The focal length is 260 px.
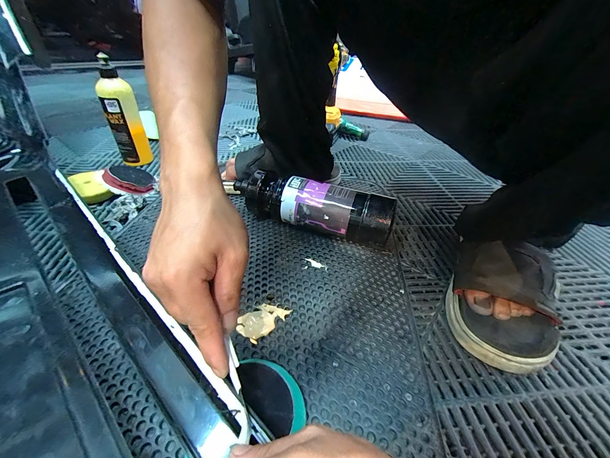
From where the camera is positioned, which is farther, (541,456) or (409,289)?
(409,289)

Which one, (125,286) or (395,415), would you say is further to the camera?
(125,286)

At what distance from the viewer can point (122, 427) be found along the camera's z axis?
223 mm

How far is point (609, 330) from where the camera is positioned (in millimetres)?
339

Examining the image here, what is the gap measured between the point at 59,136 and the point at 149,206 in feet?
1.367

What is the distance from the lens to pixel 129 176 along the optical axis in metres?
0.506

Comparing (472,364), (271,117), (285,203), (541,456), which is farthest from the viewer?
(271,117)

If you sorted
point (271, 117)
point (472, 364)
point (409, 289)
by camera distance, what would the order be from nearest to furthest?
point (472, 364) → point (409, 289) → point (271, 117)

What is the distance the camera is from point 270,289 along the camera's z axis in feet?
1.144

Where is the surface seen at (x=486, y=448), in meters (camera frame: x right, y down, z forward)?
(0.161, 0.195, 0.232)

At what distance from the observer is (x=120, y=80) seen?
1.751ft

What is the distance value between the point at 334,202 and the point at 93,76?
65.86 inches

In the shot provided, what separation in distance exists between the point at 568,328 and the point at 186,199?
478mm

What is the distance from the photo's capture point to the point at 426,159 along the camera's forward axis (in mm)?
718

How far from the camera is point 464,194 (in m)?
0.584

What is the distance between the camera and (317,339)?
0.297 meters

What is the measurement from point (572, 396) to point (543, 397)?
0.102 feet

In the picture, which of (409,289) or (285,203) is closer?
(409,289)

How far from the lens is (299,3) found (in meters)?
0.352

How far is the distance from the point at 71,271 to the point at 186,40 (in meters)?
0.332

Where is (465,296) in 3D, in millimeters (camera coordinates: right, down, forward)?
(202, 84, 328)

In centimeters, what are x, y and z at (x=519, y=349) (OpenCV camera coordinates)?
(22.5, 12.7, 27.5)

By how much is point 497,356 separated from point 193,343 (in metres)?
0.304
